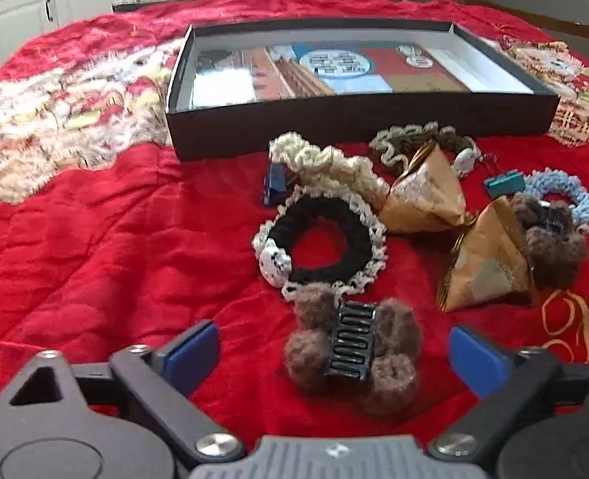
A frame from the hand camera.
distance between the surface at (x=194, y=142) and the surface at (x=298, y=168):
93 mm.
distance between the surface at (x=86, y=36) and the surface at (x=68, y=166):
374 mm.
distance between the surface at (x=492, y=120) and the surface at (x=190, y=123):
233 mm.
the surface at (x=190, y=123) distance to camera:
261 mm.
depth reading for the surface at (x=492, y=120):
294 mm.
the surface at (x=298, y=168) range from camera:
219 mm.
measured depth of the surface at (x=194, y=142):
271 mm.
